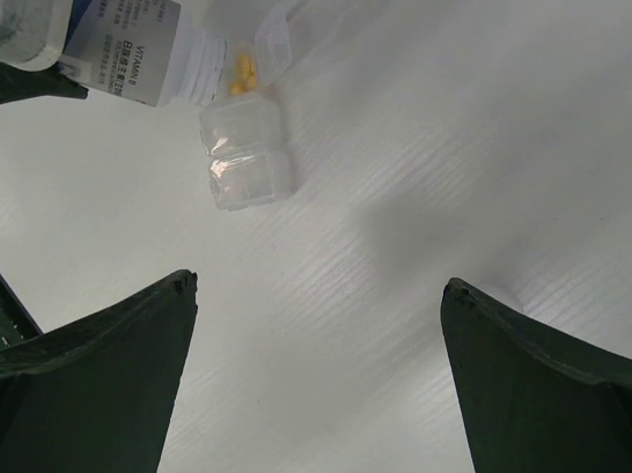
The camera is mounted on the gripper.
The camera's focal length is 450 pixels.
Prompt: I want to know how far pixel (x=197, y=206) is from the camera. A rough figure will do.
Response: 28cm

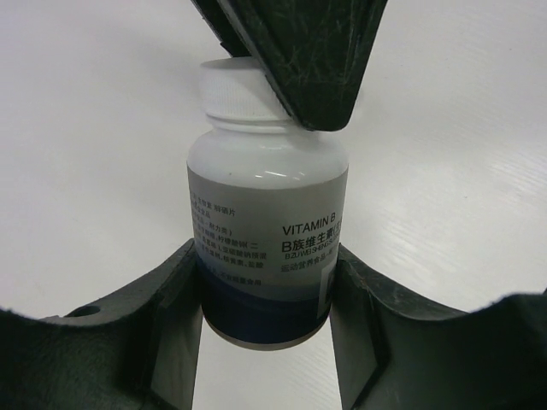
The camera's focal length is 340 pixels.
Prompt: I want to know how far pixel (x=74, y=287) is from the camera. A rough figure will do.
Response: 35cm

